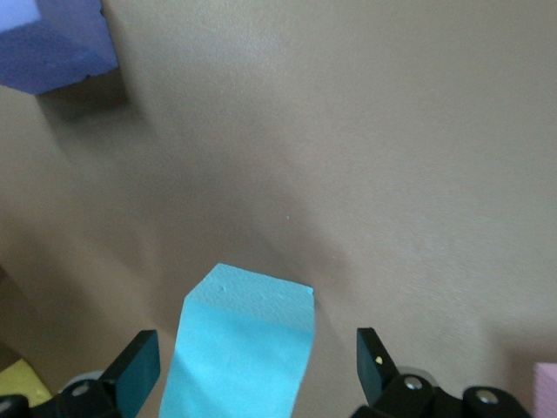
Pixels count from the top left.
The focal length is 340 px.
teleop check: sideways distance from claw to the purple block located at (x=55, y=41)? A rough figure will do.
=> left by 9 centimeters
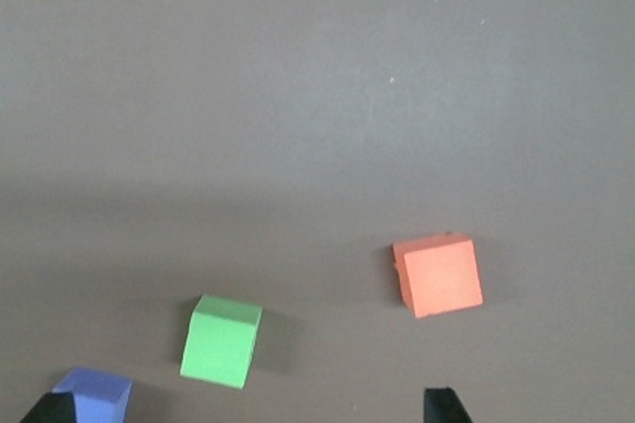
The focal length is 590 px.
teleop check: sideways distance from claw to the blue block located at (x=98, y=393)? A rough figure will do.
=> left by 16 centimeters
